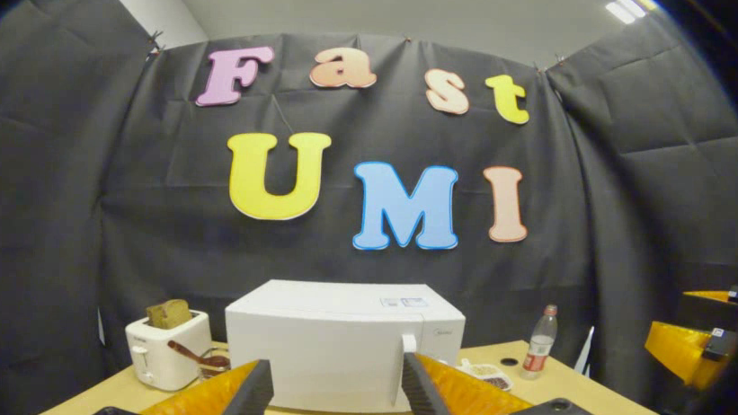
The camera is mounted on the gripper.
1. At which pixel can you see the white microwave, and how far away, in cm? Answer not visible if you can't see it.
(342, 343), 44.6cm
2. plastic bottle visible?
Yes
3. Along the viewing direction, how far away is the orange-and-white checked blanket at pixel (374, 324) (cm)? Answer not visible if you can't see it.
not visible
